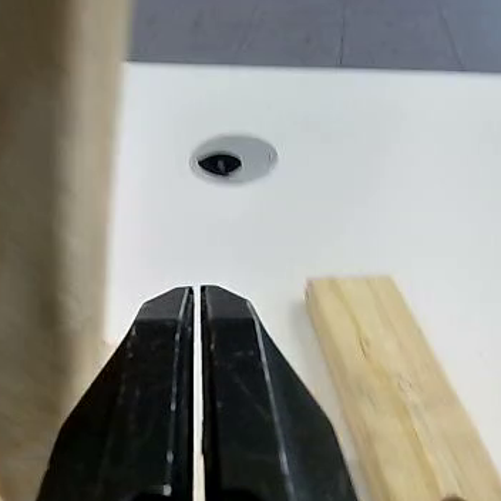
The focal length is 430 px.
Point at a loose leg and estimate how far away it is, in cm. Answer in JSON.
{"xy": [406, 389], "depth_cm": 15.7}
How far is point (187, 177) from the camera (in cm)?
28.3
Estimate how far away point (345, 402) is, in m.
0.162
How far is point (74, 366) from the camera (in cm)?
9.2
